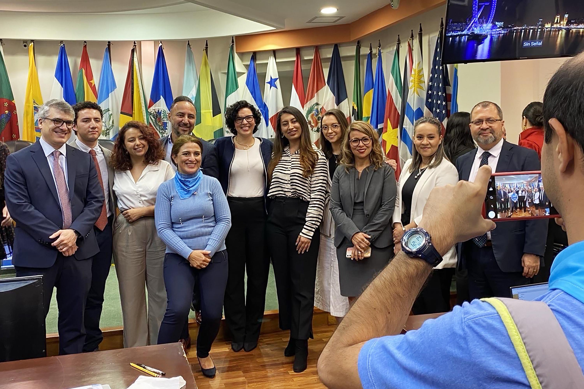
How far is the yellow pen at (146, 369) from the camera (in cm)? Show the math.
Opposite edges: (129, 363), (162, 376)
True size parallel to the image plane ≈ 10.4 cm
Apparent size = √((162 − 129)² + (376 − 363)²) = 35 px
Focal length ≈ 500 px
Depth = focal length × true size ÷ apparent size = 500 × 10.4 ÷ 35 = 148.6 cm
